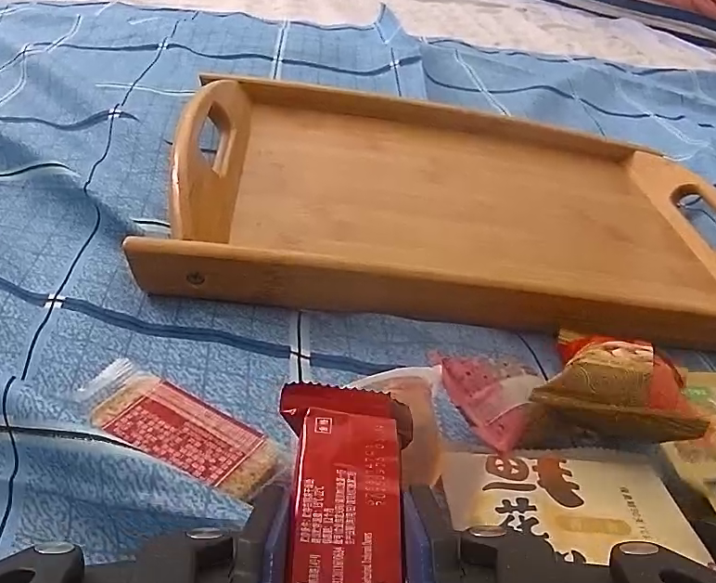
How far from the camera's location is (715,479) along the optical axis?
0.243 m

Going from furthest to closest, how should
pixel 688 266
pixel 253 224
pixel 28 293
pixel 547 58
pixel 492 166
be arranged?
pixel 547 58
pixel 492 166
pixel 688 266
pixel 253 224
pixel 28 293

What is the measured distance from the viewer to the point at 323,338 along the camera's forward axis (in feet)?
0.959

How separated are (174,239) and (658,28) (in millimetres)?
1397

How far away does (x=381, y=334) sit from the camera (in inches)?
11.72

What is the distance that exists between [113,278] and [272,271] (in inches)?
2.87

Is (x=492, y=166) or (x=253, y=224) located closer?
(x=253, y=224)

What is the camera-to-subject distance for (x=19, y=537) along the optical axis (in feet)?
0.590

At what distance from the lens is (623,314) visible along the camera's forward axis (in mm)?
317

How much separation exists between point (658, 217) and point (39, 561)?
46.7 cm

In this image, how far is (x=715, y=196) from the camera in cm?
44.4

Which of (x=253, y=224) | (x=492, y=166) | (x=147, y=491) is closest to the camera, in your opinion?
(x=147, y=491)

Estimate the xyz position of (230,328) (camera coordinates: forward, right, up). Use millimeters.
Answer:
(286, -53, -15)

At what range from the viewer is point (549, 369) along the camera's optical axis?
0.979ft

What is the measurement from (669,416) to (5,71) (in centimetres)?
53.7

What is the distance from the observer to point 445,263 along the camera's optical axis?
354 mm

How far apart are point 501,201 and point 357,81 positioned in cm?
23.4

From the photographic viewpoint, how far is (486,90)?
0.647 meters

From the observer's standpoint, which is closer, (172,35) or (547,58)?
(172,35)

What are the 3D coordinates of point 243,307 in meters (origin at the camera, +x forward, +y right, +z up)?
(0.299, -0.050, -0.007)

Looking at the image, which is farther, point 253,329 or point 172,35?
point 172,35

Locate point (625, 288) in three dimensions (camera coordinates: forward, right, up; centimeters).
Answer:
(36.8, 14.9, 0.3)

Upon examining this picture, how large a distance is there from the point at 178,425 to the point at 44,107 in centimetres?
32.9
